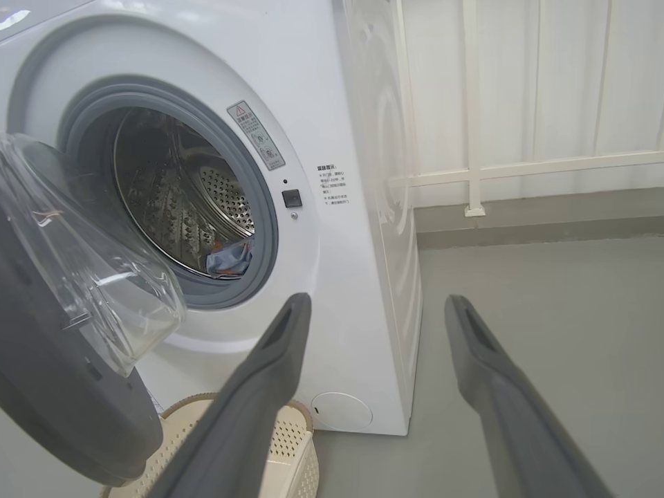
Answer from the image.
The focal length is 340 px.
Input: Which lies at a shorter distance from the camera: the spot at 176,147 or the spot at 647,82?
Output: spot at 176,147
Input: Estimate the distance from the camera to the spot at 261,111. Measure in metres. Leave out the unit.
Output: 0.366
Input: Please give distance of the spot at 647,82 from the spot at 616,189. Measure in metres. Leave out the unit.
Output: 0.333
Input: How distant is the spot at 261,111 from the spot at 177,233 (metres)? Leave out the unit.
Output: 0.425
